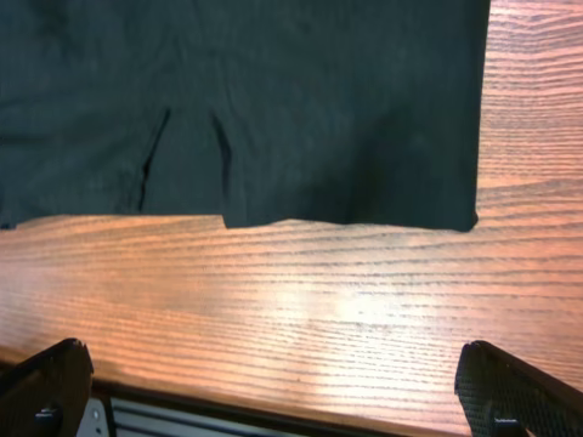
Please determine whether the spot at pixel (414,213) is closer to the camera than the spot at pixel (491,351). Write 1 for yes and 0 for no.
0

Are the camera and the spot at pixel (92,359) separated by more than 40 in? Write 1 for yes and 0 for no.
0

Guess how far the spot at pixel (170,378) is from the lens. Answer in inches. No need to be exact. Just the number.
14

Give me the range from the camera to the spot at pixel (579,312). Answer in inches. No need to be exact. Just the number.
10

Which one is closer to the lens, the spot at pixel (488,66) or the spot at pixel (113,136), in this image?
spot at pixel (488,66)

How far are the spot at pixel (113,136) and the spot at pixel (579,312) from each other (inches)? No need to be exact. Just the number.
13

